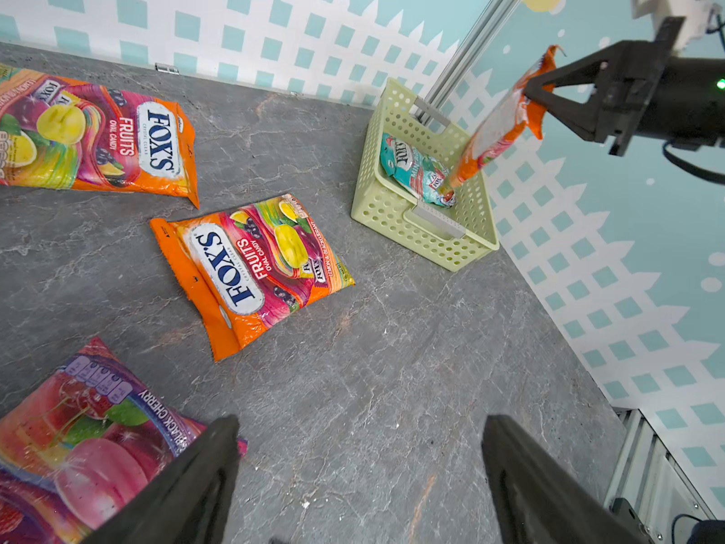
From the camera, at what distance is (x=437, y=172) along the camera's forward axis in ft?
1.806

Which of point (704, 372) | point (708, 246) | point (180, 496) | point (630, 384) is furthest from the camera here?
point (630, 384)

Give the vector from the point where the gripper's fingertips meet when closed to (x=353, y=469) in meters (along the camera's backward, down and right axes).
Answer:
(-0.177, 0.116, -0.006)

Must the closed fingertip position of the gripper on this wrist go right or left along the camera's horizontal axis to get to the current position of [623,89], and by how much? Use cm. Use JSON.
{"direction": "right", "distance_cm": 21.3}

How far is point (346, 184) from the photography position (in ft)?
1.524

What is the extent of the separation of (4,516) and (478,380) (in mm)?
417

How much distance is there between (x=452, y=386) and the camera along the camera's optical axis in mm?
378

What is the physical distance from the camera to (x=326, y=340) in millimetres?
322

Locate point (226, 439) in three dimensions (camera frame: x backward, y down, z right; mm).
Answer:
(-89, 45, -40)

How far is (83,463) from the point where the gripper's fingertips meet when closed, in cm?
18.0

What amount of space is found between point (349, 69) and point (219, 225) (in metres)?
0.437

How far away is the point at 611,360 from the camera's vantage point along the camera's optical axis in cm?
58.9

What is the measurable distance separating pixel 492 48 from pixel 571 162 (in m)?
0.287

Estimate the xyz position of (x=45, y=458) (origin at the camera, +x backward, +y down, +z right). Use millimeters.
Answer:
(-163, 94, -171)

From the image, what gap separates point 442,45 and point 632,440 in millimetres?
772

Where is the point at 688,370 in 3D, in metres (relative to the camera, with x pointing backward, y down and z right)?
(-0.512, 0.151, 0.534)

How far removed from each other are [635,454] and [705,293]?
25.9cm

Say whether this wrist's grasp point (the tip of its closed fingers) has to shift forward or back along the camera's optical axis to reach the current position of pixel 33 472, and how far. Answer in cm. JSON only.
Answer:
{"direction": "forward", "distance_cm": 6.3}

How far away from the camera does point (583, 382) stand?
1.734ft

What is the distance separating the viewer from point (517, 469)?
0.253ft

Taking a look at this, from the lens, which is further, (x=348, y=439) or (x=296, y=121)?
(x=296, y=121)

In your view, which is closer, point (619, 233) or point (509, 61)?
point (619, 233)

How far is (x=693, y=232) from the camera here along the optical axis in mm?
477

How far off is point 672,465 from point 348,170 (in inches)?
28.24

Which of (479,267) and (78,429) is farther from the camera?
(479,267)

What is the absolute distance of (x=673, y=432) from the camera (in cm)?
54.2

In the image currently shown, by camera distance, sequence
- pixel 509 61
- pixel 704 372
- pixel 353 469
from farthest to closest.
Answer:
pixel 509 61 → pixel 704 372 → pixel 353 469
